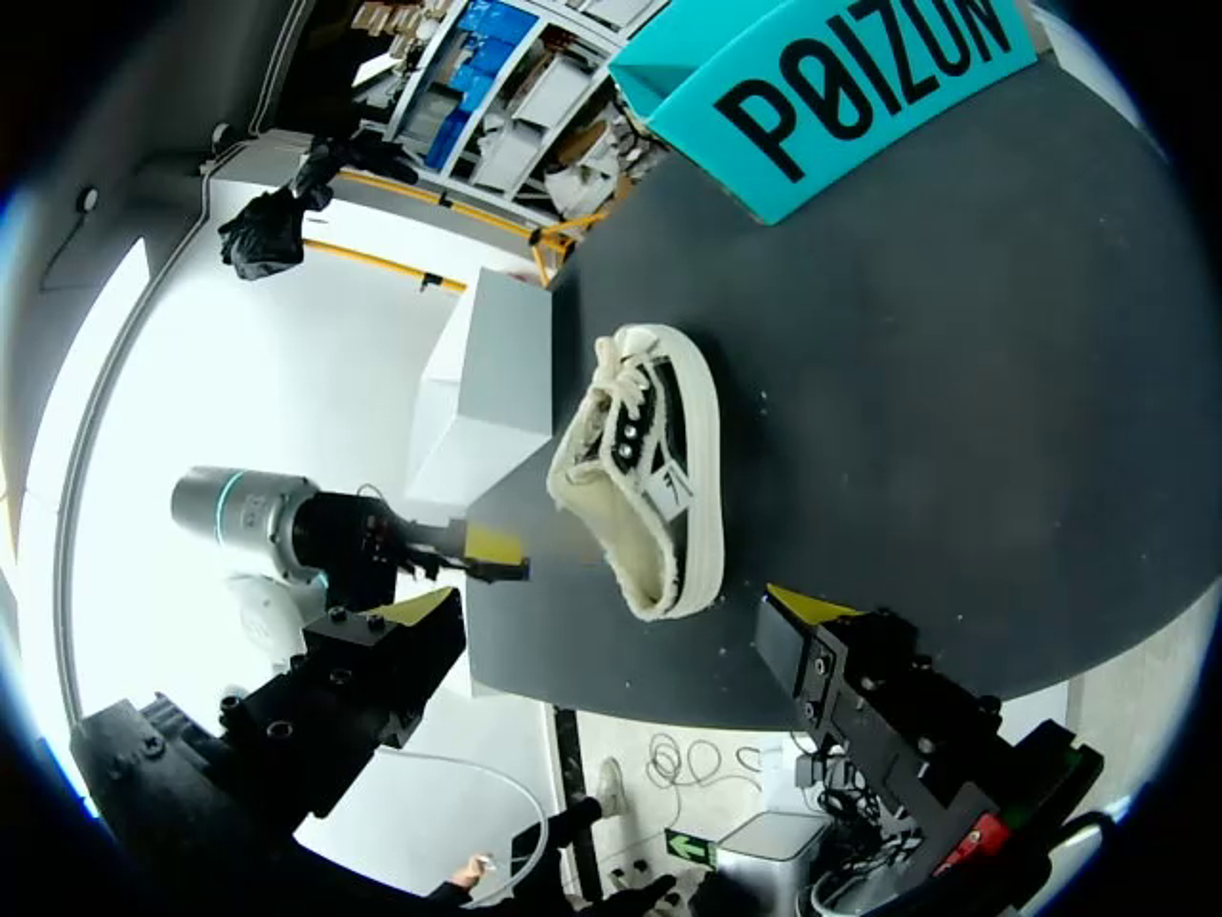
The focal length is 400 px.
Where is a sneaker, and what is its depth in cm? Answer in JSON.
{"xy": [640, 480], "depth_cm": 28.5}
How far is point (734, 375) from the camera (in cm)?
32.2
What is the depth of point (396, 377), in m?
1.646
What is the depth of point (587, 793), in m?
1.376
